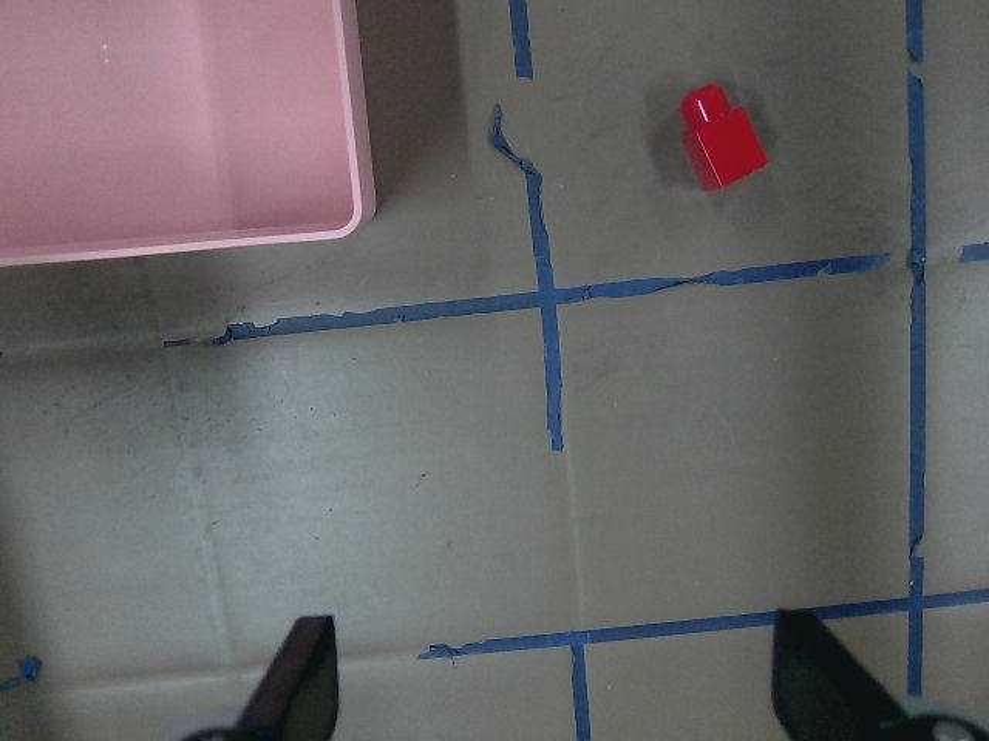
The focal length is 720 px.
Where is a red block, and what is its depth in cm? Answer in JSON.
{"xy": [722, 135], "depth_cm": 41.4}
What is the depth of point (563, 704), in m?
0.514
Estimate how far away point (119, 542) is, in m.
0.492
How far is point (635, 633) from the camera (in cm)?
50.4
